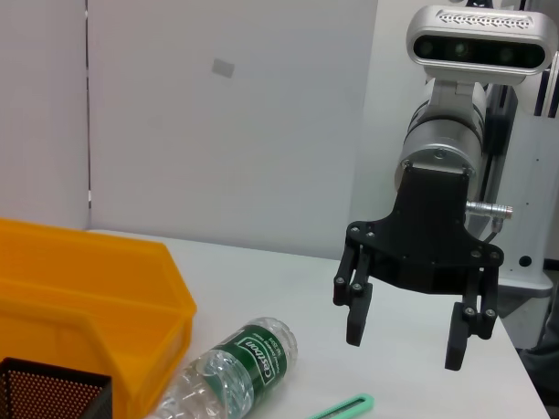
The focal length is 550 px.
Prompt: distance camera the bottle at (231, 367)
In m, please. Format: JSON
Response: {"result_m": 0.448}

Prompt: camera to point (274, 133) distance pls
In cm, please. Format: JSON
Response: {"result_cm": 80.3}

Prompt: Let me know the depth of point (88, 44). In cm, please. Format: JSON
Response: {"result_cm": 78.9}

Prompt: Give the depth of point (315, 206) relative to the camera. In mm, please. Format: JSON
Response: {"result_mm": 830}

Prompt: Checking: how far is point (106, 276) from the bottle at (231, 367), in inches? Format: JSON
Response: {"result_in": 6.2}

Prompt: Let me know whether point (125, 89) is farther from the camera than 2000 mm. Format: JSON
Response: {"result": false}

